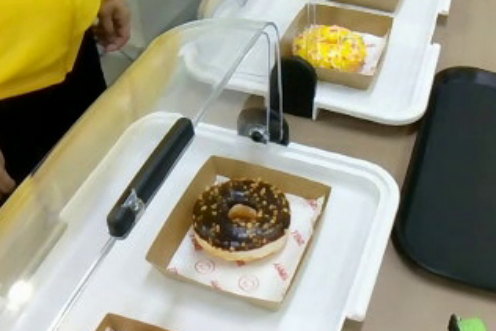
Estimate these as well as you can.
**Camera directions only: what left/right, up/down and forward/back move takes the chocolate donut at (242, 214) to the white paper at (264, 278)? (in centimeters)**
Right 2.0 centimetres, down 5.7 centimetres and back 2.4 centimetres.

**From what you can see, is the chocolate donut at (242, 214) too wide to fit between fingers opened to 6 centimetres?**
Yes.

